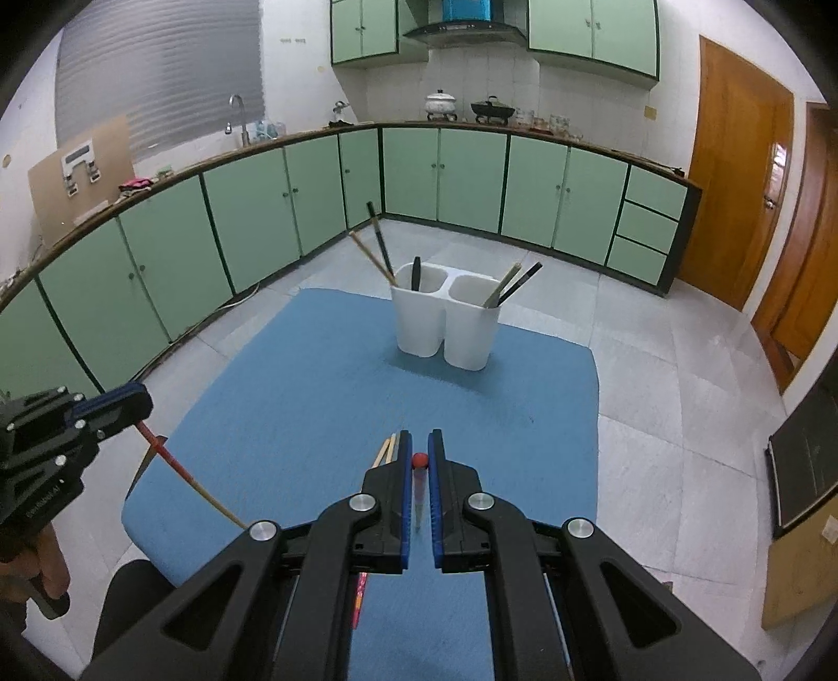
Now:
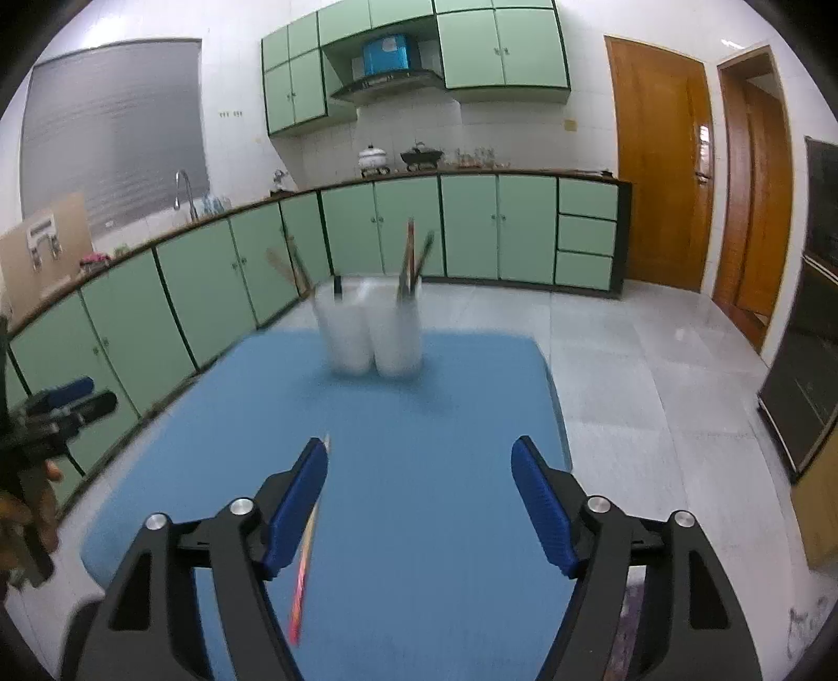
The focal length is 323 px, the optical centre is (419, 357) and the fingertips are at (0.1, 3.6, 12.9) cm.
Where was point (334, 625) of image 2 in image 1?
[393, 610]
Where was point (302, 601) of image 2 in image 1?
[365, 587]
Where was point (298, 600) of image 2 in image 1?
[361, 586]
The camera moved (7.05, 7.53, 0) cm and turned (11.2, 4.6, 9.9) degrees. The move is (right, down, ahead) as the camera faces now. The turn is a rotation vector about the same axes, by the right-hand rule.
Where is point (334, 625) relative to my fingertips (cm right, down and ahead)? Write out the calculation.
Match in image 1: (393, 610)
Lens distortion: too large to triangulate
Depth ~ 18.8 cm
Right of the camera ~ -6.9 cm
Down from the camera ~ 22.0 cm
From the fingertips = (right, down, depth) - fingertips = (-6.9, 22.0, 18.8) - (0.1, 3.6, 12.9) = (-7.0, 18.4, 5.9) cm
Is that point where the fingertips would close? no
